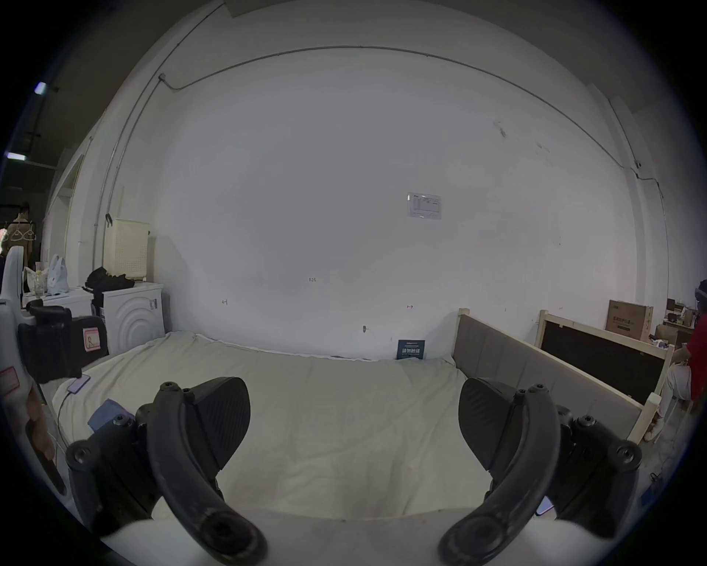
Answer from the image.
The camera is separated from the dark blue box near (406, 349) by 51.0 in.
